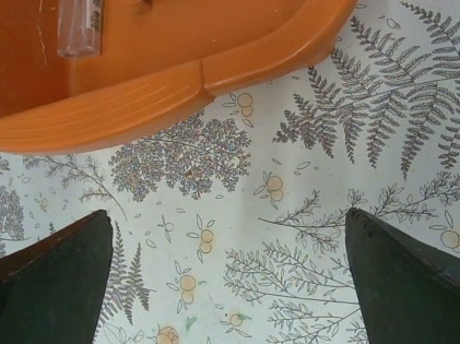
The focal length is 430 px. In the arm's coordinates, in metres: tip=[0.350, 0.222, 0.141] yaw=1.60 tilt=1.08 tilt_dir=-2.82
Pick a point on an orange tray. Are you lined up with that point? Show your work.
Orange tray: at (207, 10)
Spot straight below the gripper: (327, 223)
Error right in the picture ~ -0.075 m
Error up in the picture ~ 0.149 m
Picture right, in the arm's axes = (cos(yaw), sin(yaw)) = (cos(1.60), sin(1.60)) = (-0.029, 1.000)
Picture up, in the arm's axes = (-sin(yaw), cos(yaw)) = (-1.000, -0.029)
Move = error right * picture right + error up * picture up = -0.075 * (-0.029, 1.000) + 0.149 * (-1.000, -0.029) = (-0.147, -0.079) m
Target = tip + move = (0.350, 0.222) + (-0.147, -0.079) = (0.203, 0.143) m
Length of the move = sqrt((-0.147)**2 + (-0.079)**2) = 0.167 m
Lined up (within 0.02 m)? 0.167 >= 0.02, so no
